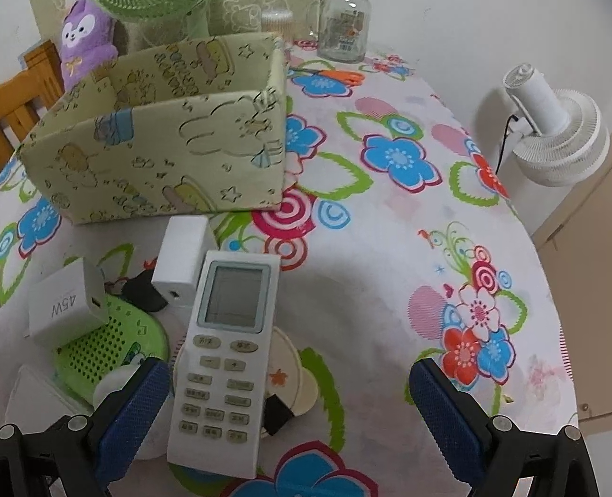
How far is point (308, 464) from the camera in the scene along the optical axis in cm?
12.7

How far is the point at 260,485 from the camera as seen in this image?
4.65 inches

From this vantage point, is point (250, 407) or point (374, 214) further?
point (374, 214)

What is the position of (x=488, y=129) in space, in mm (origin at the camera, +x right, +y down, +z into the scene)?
(531, -357, 679)

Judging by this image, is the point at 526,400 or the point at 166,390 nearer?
the point at 166,390

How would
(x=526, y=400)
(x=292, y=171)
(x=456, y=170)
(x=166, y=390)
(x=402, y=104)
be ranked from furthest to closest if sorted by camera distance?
(x=402, y=104) > (x=456, y=170) > (x=292, y=171) > (x=526, y=400) > (x=166, y=390)

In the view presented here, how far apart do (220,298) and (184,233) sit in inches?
1.80

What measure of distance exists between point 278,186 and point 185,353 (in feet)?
0.393

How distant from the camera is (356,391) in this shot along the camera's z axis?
152mm

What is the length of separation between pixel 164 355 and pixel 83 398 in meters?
0.069

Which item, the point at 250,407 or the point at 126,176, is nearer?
the point at 250,407

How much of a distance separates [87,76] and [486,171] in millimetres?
432

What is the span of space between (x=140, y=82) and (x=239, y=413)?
0.313 m

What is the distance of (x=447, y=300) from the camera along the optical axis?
0.612 ft

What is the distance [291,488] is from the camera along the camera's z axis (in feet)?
0.388

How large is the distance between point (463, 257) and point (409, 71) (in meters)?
0.384

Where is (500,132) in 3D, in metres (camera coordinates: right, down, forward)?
(0.579, -0.360, 0.679)

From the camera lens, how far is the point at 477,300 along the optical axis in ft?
0.617

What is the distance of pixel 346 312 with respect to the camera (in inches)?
7.05

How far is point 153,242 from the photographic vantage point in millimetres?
200

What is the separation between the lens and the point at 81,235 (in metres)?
0.203

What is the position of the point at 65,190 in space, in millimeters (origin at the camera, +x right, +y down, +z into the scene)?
(-182, -51, 165)

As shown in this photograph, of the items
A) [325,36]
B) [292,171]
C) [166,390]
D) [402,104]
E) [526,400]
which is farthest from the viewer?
[325,36]
